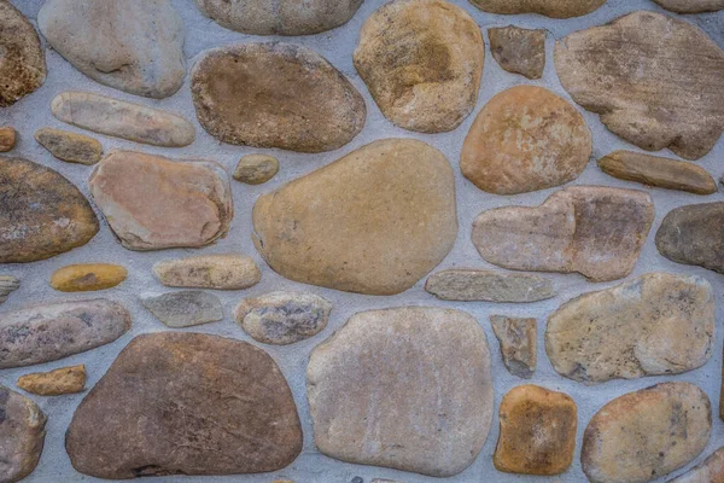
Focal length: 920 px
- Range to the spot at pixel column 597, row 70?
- 1.46 m
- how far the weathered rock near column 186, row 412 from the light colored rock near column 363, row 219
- 0.40 m
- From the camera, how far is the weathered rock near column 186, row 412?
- 1.41 m
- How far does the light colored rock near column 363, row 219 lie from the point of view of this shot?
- 1.40 m
